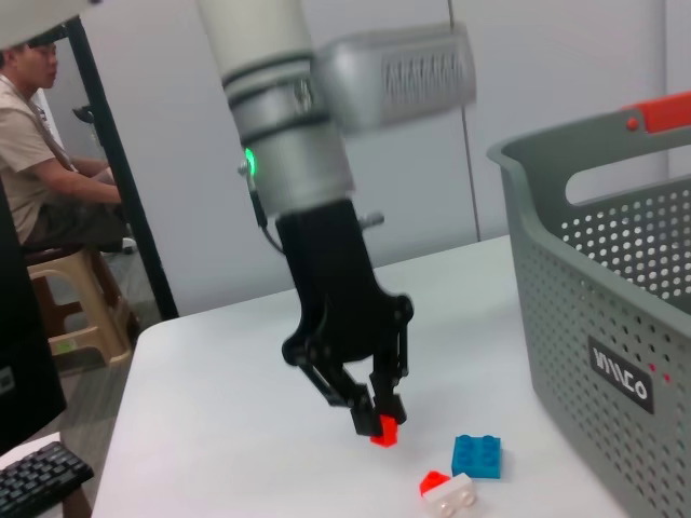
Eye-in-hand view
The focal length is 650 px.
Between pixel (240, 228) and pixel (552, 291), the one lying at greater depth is pixel (240, 228).
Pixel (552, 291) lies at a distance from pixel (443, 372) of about 19 centimeters.
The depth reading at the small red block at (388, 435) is 43 centimeters.
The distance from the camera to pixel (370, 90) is 35 centimeters.
